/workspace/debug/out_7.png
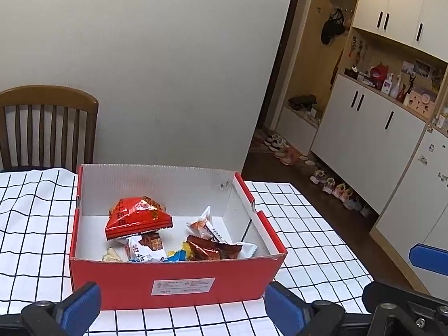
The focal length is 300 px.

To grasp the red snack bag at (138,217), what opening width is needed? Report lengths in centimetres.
Approximately 5.8 cm
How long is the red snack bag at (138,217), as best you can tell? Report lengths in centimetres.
Approximately 8.5 cm
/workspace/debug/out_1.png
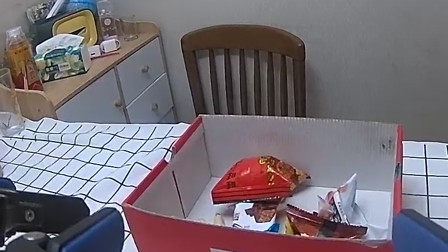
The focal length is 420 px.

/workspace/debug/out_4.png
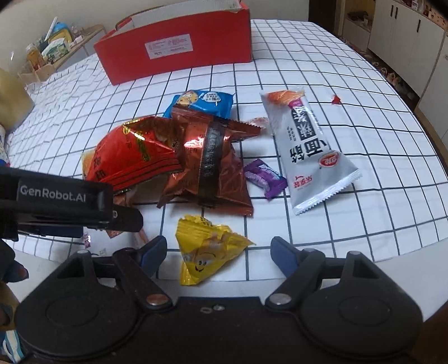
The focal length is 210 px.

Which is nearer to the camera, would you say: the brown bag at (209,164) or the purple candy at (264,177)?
The brown bag
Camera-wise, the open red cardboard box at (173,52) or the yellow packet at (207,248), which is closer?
The yellow packet
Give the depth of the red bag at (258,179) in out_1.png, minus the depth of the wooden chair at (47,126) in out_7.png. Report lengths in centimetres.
-59.8 cm
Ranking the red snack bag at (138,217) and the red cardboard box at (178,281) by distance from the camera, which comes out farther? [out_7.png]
The red snack bag
